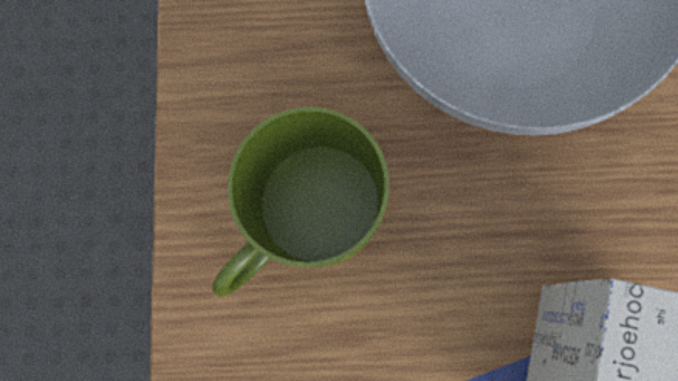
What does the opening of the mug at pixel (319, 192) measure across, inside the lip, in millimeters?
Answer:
93 mm
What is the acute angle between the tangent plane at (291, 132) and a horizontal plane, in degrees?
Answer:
87°
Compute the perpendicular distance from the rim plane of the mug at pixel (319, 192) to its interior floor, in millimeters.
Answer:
80 mm
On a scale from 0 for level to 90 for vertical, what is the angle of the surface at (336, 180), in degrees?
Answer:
0°
